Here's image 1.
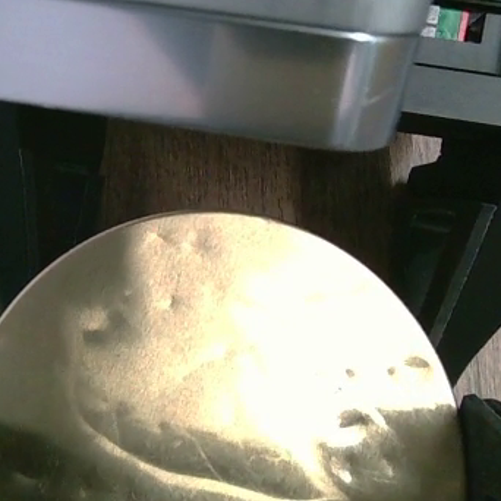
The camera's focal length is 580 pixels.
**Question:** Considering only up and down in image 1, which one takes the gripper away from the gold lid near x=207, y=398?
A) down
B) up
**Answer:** A

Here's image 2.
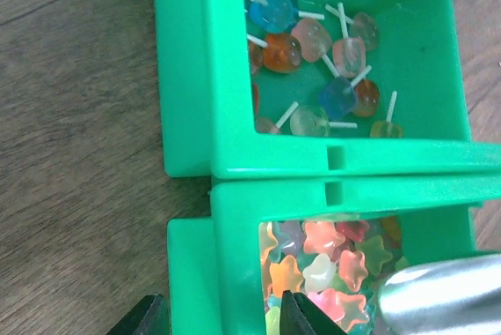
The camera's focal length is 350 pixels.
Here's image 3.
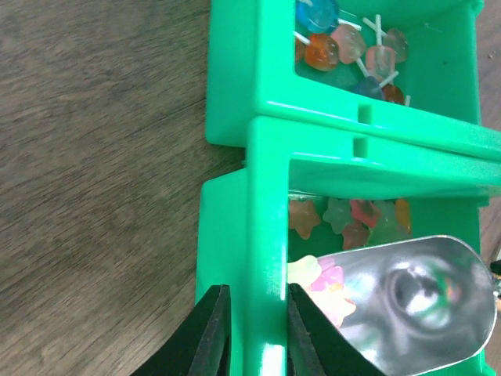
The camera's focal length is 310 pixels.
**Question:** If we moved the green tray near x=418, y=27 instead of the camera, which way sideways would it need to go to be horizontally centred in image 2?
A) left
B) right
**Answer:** A

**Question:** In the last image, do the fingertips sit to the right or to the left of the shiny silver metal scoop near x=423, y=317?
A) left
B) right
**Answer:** A

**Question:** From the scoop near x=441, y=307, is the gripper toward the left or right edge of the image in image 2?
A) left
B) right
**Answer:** A

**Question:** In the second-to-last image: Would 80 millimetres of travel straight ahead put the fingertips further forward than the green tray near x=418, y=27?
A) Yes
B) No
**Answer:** B

